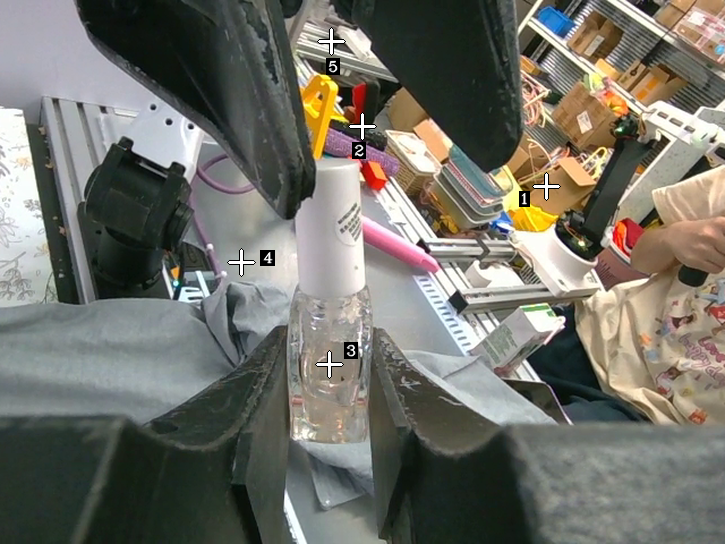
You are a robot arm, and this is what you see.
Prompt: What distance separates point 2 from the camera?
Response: 1.018 m.

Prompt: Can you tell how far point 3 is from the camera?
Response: 0.117 m.

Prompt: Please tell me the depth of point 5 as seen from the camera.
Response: 1.347 m.

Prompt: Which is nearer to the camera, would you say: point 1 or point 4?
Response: Point 4.

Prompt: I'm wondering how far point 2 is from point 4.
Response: 0.531 m.

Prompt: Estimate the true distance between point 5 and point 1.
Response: 2.296 m.

